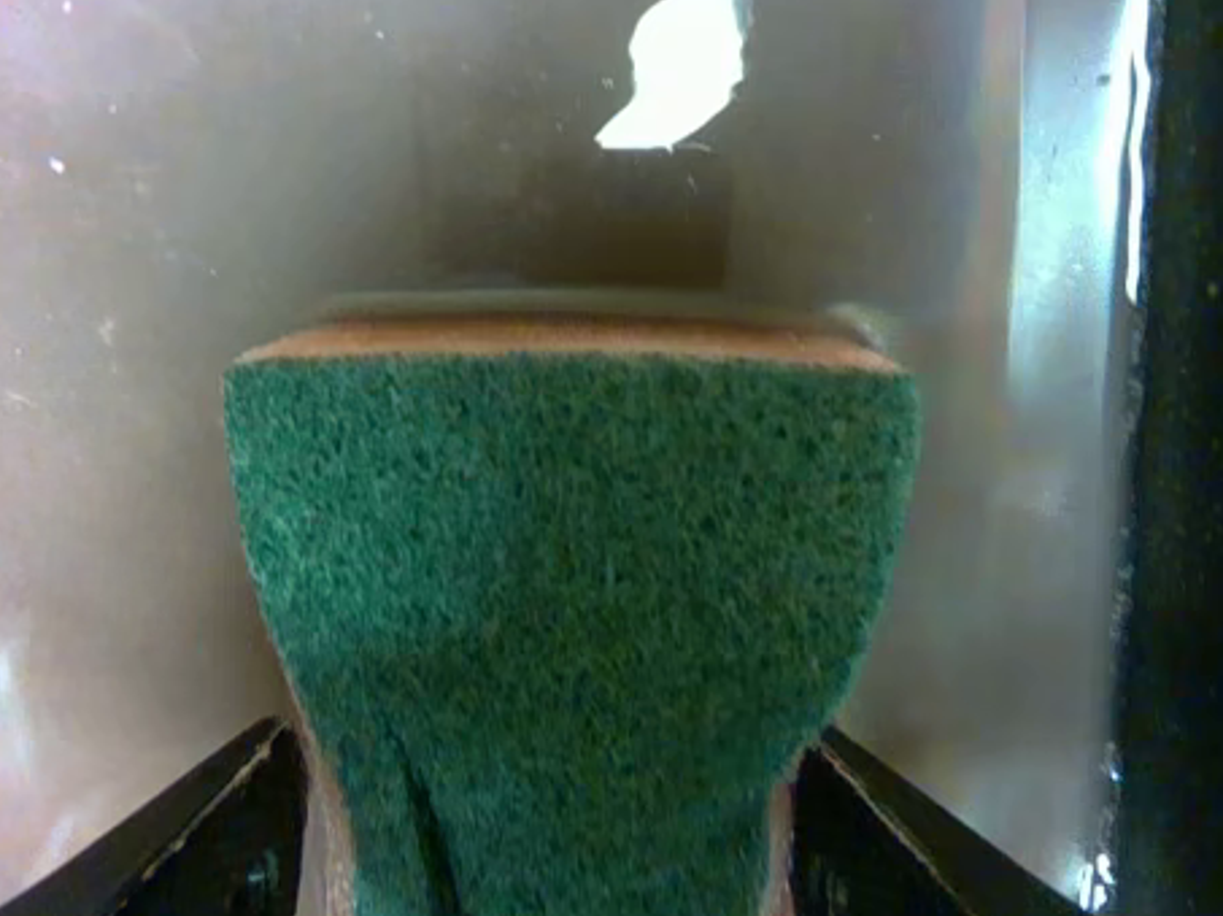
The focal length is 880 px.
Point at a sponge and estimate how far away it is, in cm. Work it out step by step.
Location: (576, 557)
Endpoints: (265, 618), (873, 618)
Size in the image = 873 - 265 = 608 px
True size ≈ 5.0 cm
Depth = focal length × true size / size in the image = 880 × 5.0 / 608 = 7.2 cm
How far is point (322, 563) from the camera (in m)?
0.071
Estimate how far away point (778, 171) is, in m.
0.088
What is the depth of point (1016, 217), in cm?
8.8
